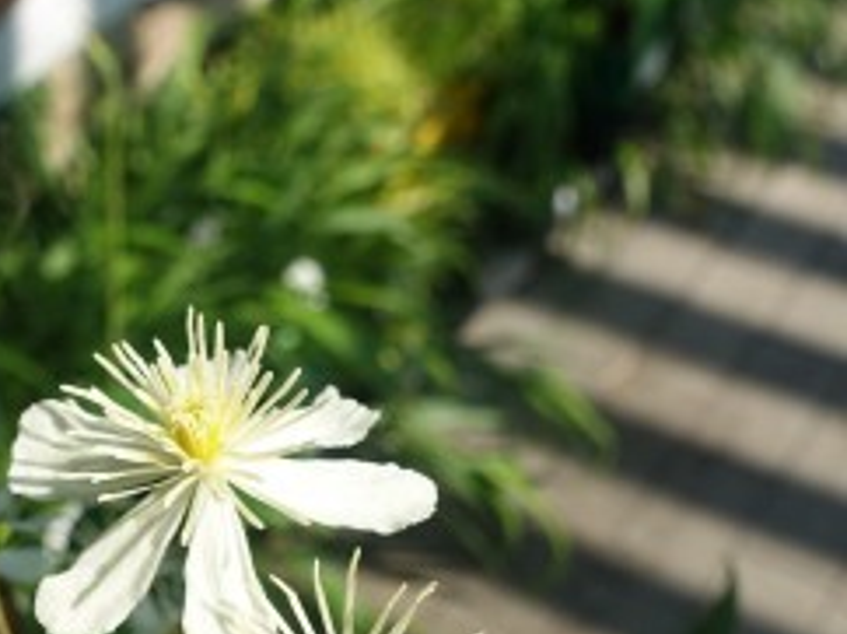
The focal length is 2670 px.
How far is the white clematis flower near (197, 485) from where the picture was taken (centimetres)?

It's roughly 31.5 centimetres from the lens.

